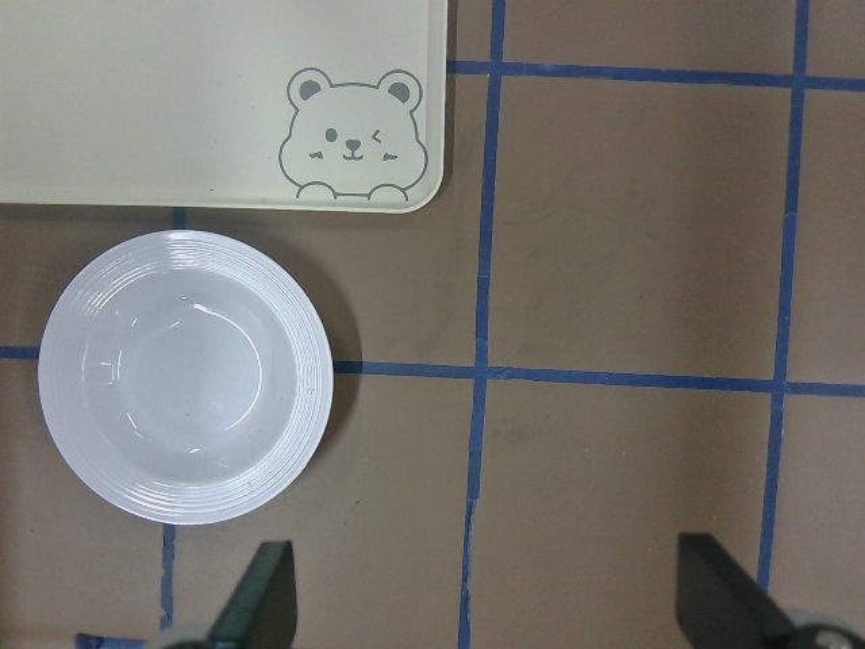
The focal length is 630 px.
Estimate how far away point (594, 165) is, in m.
0.495
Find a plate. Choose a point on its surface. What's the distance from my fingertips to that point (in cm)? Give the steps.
Where the fingertips would meet: pixel (481, 550), depth ≈ 16.0 cm
Plate: pixel (60, 379), depth ≈ 47.6 cm
Ahead = object depth - fingertip depth = 47.6 - 16.0 = 31.6 cm
Right of the fingertips ≈ -29.7 cm
Down from the fingertips ≈ -1.6 cm
Straight-line distance = sqrt(ahead^2 + right^2 + down^2) = sqrt(31.6^2 + (-29.7)^2 + (-1.6)^2) = 43.4 cm
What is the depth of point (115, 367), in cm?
49.1
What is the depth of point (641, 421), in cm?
50.3
